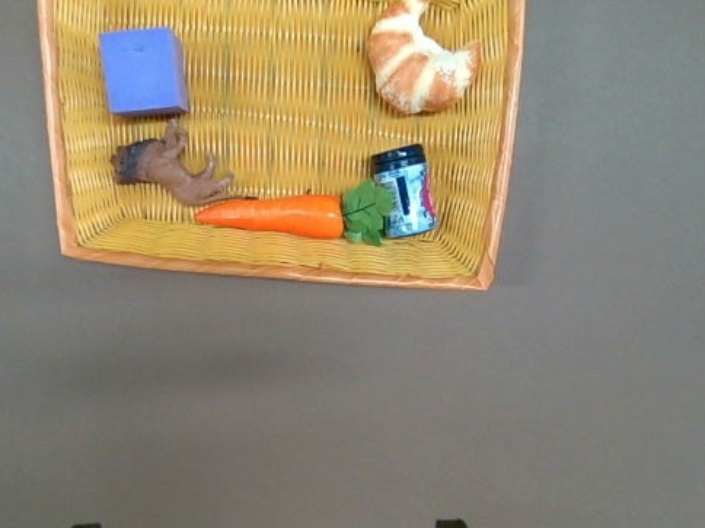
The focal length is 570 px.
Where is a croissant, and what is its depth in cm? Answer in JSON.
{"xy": [424, 76], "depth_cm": 47.5}
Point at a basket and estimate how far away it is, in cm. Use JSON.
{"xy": [292, 115], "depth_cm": 53.2}
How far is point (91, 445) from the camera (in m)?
0.616
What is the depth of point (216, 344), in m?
0.587
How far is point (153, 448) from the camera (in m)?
0.616
